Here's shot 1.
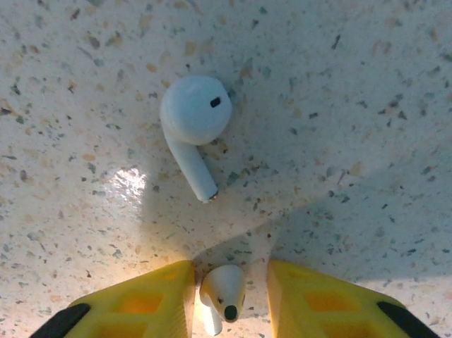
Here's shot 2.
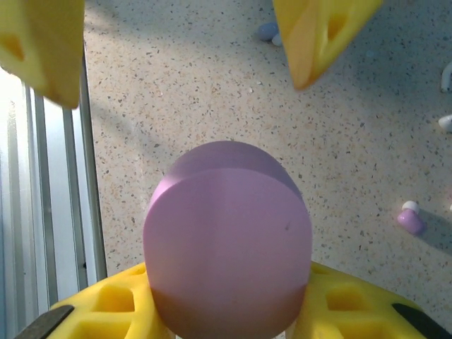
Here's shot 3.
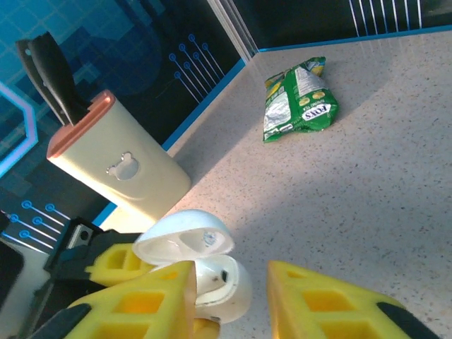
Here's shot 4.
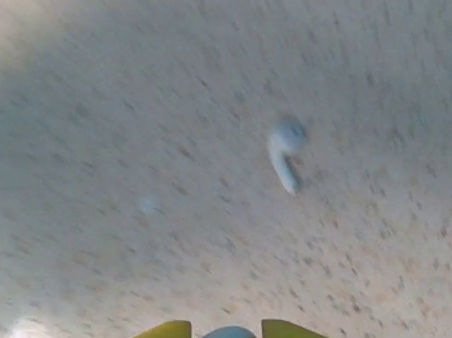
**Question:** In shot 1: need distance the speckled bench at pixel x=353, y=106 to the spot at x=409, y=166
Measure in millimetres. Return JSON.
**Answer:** {"result_mm": 25}

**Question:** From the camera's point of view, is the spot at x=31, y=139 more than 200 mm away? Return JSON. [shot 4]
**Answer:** {"result": true}

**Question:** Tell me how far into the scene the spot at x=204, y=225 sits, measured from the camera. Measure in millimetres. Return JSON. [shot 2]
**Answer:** {"result_mm": 60}

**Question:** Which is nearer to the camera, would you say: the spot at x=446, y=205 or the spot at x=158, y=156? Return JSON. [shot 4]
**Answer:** {"result": "spot at x=446, y=205"}

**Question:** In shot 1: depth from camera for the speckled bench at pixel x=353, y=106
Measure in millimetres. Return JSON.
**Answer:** {"result_mm": 69}

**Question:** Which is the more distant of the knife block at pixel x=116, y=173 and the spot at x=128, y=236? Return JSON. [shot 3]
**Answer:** {"result": "knife block at pixel x=116, y=173"}

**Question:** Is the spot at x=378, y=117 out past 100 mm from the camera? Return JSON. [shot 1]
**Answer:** {"result": false}

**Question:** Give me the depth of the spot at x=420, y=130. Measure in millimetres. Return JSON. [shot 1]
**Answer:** {"result_mm": 71}

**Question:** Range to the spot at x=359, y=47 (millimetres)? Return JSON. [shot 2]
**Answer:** {"result_mm": 265}

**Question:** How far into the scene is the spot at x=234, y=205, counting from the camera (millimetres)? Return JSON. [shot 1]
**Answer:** {"result_mm": 82}

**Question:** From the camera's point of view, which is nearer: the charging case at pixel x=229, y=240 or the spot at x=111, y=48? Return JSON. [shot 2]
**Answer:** {"result": "charging case at pixel x=229, y=240"}

